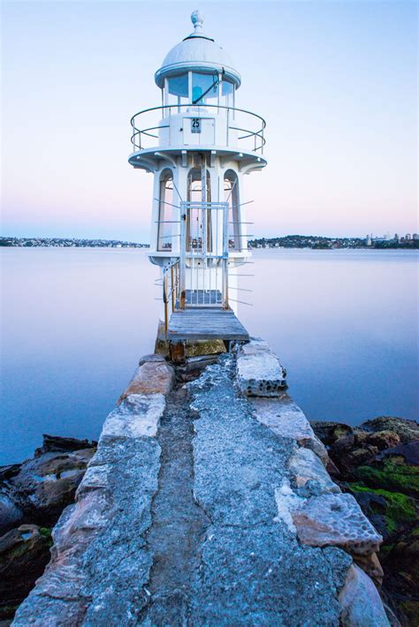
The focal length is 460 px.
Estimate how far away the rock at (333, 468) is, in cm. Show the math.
Edge pixels: (327, 460), (340, 478)
Actual size ≈ 30.8 cm
Size in the image = √((340 − 327)² + (478 − 460)²) = 22 px
Depth = focal length × actual size ÷ size in the image = 460 × 30.8 ÷ 22 = 644.0 cm
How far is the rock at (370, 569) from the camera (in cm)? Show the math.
Edge pixels: (353, 554), (382, 584)
Actual size ≈ 25.1 cm
Size in the image = √((382 − 353)² + (584 − 554)²) = 42 px
Depth = focal length × actual size ÷ size in the image = 460 × 25.1 ÷ 42 = 274.9 cm
